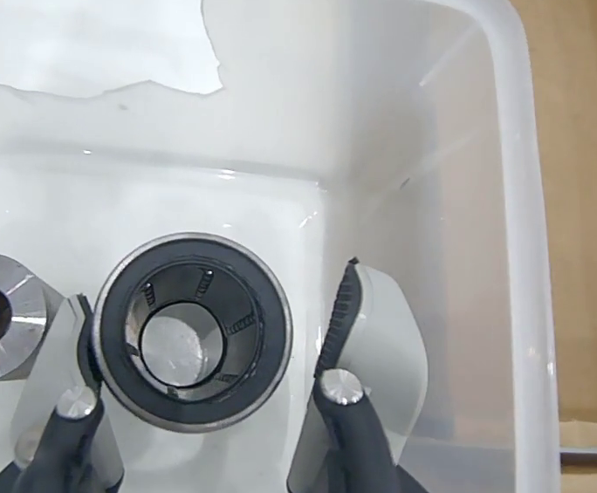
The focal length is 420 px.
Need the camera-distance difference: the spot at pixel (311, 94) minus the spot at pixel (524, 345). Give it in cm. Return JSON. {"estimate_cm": 5.6}
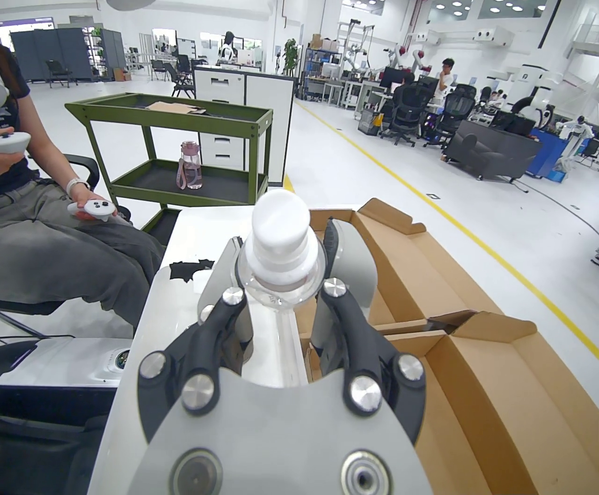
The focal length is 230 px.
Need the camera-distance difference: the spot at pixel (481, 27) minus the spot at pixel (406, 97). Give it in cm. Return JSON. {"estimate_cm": 96.8}
